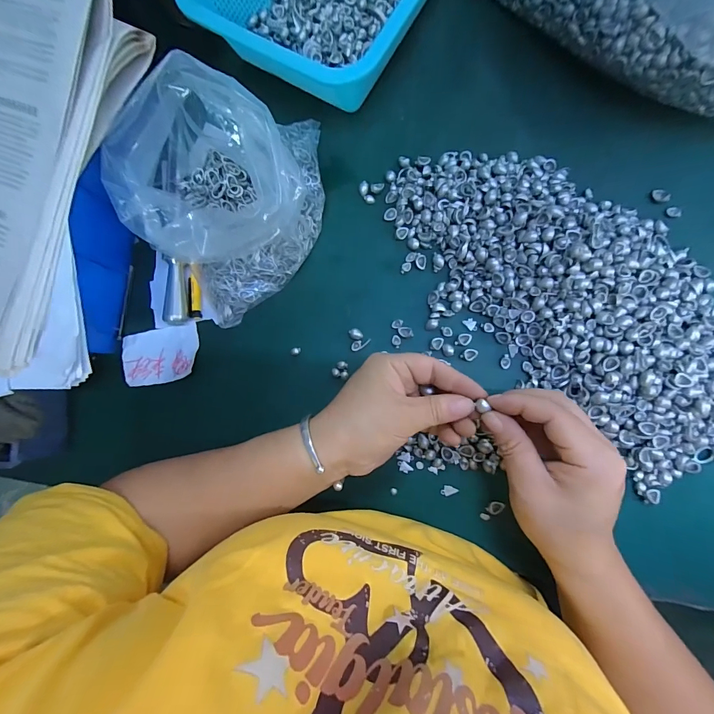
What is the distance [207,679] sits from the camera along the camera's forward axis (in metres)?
0.135

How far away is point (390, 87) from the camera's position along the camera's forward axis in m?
0.343

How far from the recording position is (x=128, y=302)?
35.8 cm

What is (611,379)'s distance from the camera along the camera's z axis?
0.282 metres

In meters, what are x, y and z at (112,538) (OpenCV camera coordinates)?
(-0.140, 0.104, 0.207)

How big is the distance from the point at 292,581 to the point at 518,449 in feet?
0.510

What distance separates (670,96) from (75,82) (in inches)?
17.51

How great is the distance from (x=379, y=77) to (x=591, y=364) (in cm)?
32.3

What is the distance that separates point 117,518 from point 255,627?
120 millimetres

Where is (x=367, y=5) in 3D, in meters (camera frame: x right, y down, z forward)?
(0.010, -0.328, 0.338)

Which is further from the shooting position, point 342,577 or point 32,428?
point 32,428

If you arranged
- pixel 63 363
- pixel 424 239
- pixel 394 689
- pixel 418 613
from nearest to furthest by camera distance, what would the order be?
pixel 394 689, pixel 418 613, pixel 63 363, pixel 424 239

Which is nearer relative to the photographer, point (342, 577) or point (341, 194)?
point (342, 577)

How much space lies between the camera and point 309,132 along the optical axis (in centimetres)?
34.3

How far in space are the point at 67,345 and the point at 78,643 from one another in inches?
7.76

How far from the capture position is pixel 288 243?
325mm

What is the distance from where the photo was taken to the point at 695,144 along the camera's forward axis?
1.027 feet

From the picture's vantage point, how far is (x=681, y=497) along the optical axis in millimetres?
281

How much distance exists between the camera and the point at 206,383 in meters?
0.342

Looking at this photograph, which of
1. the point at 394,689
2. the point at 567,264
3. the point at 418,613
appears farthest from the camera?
the point at 567,264

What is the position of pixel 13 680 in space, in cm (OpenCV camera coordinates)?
(-11.8, 11.1, 12.4)

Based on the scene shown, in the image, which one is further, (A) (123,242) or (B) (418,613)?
(A) (123,242)

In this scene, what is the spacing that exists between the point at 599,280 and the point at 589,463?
0.155 m
